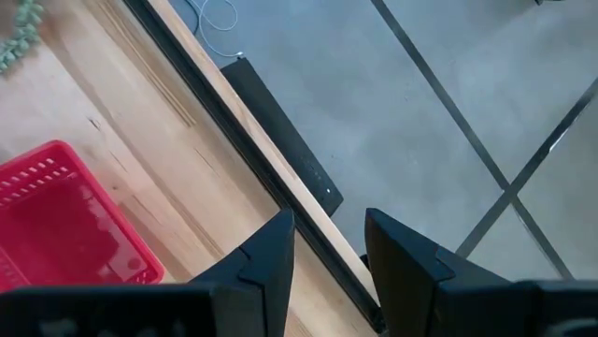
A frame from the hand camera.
Question: Which is nearer the fingertip pads, the green plant at (15, 46) or the red basket at (71, 243)? Reply in plain English.
Answer: Comparing distances from the fingertips to the green plant at (15, 46) and to the red basket at (71, 243), the shorter one belongs to the red basket.

